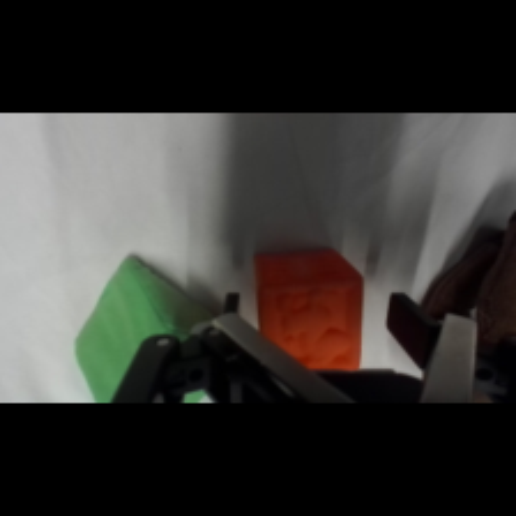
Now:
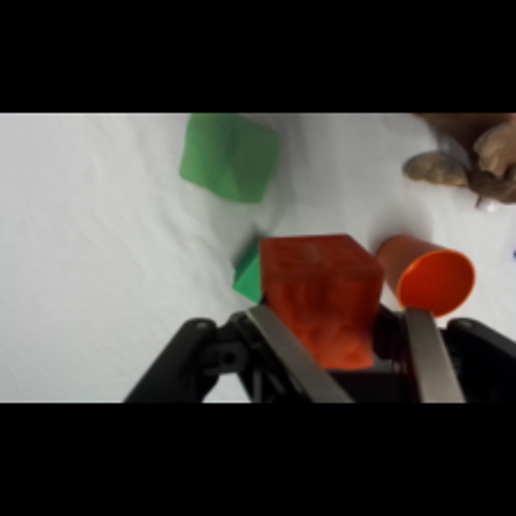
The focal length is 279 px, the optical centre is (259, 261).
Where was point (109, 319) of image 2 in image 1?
out of view
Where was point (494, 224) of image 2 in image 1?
out of view
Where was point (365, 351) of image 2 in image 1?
moved
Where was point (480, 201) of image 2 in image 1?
out of view
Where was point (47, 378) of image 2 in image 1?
out of view
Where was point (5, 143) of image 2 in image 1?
out of view
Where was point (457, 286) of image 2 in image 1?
out of view
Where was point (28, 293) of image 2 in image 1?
out of view
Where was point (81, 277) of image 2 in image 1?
out of view
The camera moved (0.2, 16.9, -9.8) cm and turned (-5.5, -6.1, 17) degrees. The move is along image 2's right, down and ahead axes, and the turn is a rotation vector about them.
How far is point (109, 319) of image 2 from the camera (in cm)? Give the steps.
Same point in image 1: out of view, so can't triangulate
Estimated depth: about 38.4 cm
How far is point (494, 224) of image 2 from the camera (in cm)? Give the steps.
Same point in image 1: out of view, so can't triangulate
Estimated depth: about 35.0 cm
